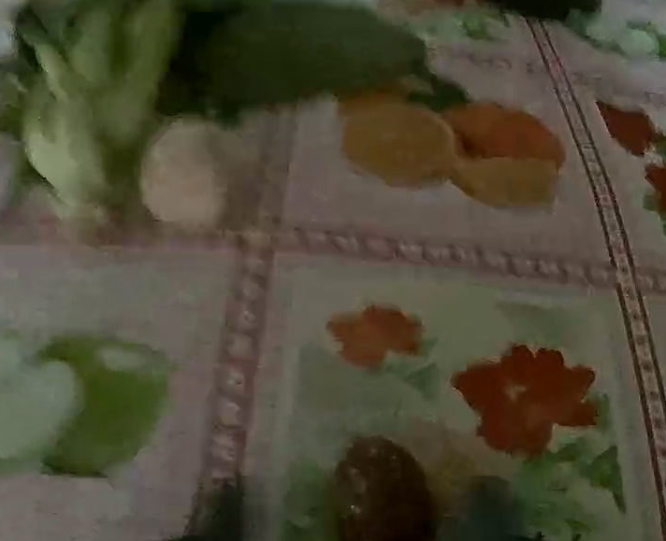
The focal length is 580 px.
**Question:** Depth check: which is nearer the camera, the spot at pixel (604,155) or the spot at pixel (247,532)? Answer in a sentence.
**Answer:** It's the spot at pixel (247,532).

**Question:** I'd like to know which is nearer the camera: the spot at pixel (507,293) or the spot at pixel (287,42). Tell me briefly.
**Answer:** The spot at pixel (507,293), it seems.

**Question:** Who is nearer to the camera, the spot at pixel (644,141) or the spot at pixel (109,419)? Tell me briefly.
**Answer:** Looks like the spot at pixel (109,419).

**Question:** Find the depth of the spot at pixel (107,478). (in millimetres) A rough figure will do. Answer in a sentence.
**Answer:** The depth is 126 millimetres.

